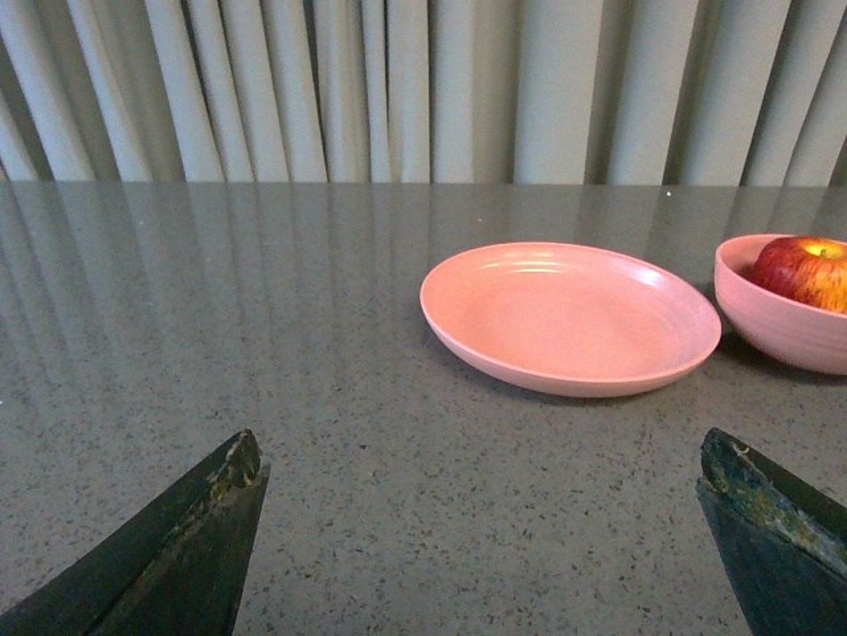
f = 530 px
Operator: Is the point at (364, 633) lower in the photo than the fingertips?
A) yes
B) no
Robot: A)
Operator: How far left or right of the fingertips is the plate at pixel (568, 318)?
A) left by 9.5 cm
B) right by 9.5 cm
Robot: B)
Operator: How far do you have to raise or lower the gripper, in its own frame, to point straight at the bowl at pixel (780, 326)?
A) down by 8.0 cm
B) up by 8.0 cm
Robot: A)
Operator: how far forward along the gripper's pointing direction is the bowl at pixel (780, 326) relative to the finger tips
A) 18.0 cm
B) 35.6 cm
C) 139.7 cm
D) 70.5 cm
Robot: A)
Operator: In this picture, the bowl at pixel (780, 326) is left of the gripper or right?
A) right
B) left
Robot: A)
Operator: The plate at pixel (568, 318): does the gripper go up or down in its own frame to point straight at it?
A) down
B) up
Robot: A)
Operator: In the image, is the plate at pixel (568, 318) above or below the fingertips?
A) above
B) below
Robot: A)
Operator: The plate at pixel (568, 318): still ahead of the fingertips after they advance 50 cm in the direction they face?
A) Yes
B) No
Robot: B)
